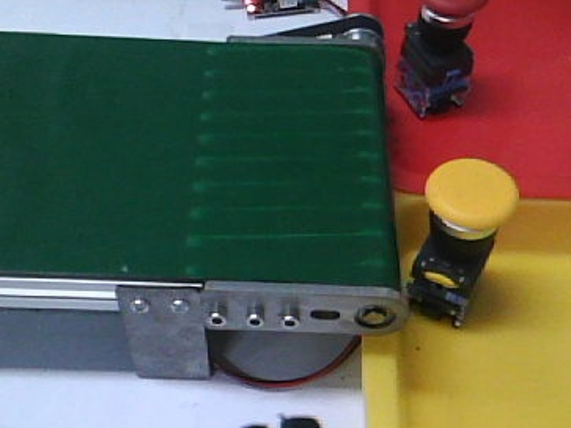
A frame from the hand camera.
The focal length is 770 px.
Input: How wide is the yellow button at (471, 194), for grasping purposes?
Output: The yellow button at (471, 194): about 36 millimeters.
